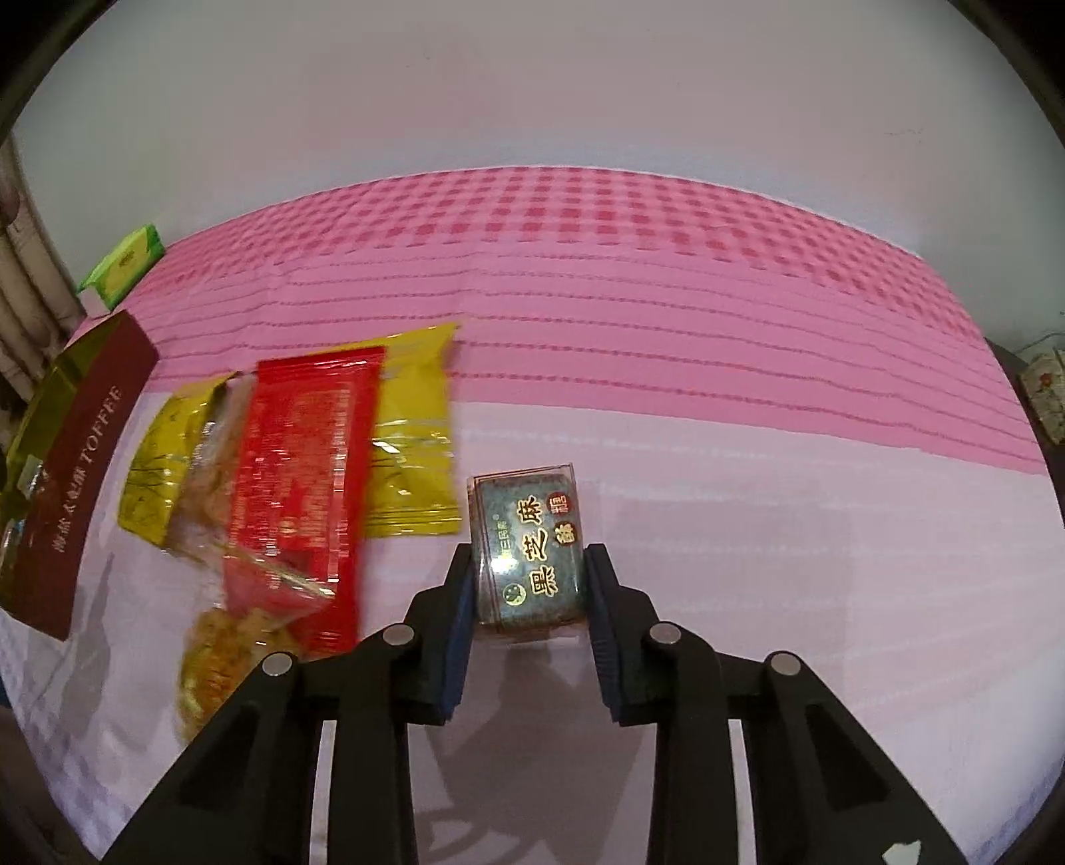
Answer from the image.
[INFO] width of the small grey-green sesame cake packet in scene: 0.029 m
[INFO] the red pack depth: 0.127 m
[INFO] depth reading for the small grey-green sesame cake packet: 0.113 m
